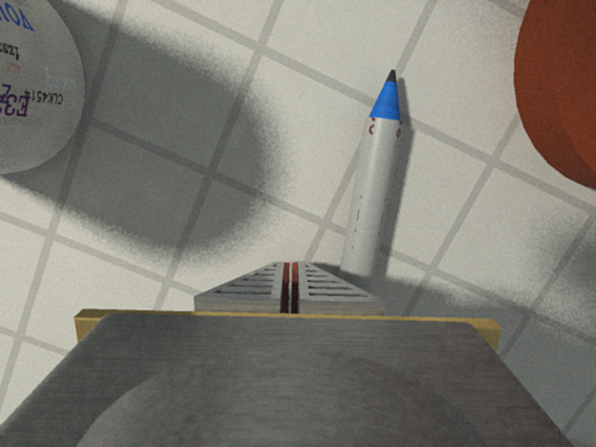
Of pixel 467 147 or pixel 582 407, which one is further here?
pixel 582 407

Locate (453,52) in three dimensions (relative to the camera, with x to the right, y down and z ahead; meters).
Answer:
(0.061, -0.067, 0.148)

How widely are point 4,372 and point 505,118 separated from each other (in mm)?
253

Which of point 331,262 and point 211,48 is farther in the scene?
point 331,262

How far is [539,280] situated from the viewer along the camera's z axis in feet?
0.567

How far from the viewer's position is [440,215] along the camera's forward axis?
0.539ft

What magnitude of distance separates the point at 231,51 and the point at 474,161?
0.109m

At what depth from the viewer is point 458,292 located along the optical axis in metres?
0.174

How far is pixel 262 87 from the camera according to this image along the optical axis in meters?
0.150

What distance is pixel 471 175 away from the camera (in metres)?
0.160

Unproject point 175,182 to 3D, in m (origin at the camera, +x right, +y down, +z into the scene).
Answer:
(-0.051, -0.017, 0.159)

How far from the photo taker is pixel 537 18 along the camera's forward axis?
136 millimetres

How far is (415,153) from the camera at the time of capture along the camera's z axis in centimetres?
15.8

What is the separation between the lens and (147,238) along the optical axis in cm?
16.5

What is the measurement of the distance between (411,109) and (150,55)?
0.345 feet

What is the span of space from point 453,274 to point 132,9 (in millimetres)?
171

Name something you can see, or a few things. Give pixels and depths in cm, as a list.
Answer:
- marker [372, 187]: 14.6 cm

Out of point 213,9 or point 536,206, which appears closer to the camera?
point 213,9
